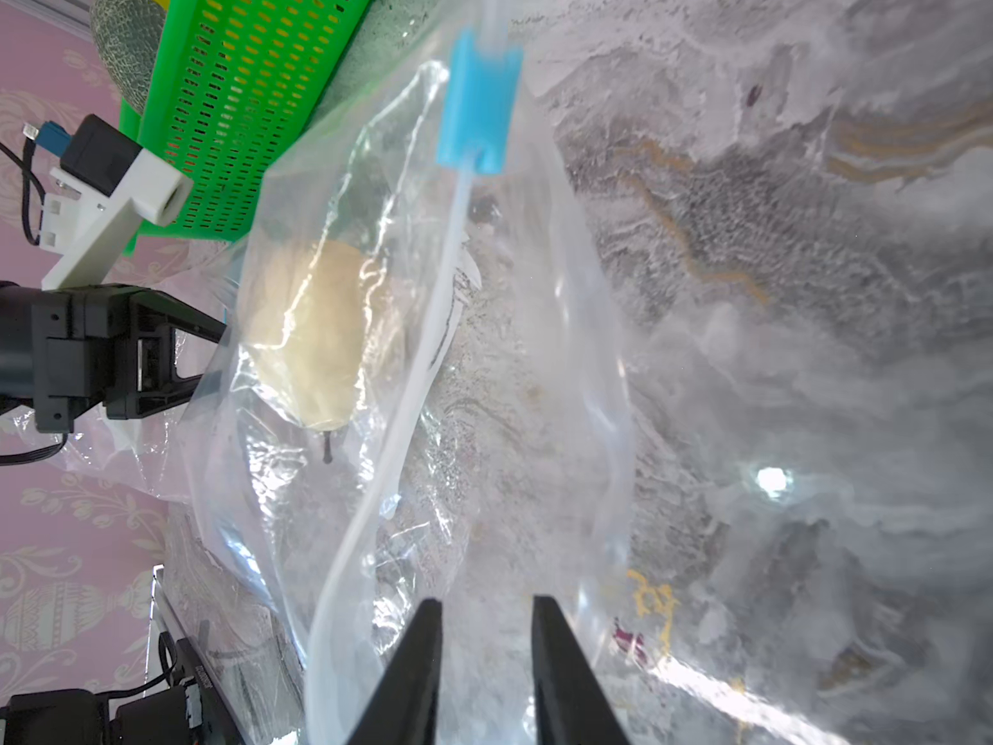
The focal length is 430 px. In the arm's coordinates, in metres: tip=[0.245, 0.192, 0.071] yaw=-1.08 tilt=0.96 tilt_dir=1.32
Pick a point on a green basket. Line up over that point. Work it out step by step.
Green basket: pixel (248, 56)
Where the gripper would land: (628, 567)
Offset right in the image ≈ -0.211 m
Offset up in the image ≈ 0.259 m
Image right, in the arm's axes = (cos(yaw), sin(yaw)) = (cos(-1.08), sin(-1.08)) = (0.471, -0.882)
Image up, in the arm's axes = (-sin(yaw), cos(yaw)) = (0.882, 0.471)
Move = offset right × image right + offset up × image up = -0.211 × (0.471, -0.882) + 0.259 × (0.882, 0.471) = (0.129, 0.308) m
New position = tip + move = (0.245, 0.192) + (0.129, 0.308) = (0.374, 0.500) m
Length of the move = √(0.129² + 0.308²) = 0.334 m
Lined up already (within 0.02 m)? 0.334 ≥ 0.02, so no
